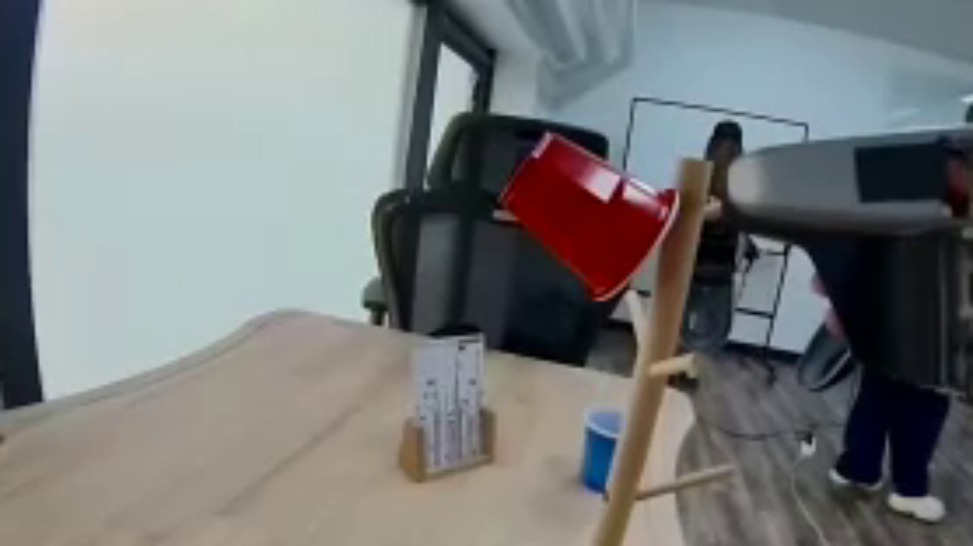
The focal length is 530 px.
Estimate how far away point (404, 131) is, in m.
2.132
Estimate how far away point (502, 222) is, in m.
0.957
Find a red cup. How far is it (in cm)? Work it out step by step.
Position in the image: (603, 218)
Edges: (521, 162), (644, 255)
Span in the image = √((644 − 521)² + (255 − 162)²) = 154 px
Actual span ≈ 7.9 cm
Depth = focal length × actual span ÷ span in the image = 530 × 7.9 ÷ 154 = 27.2 cm
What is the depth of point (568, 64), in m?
3.440
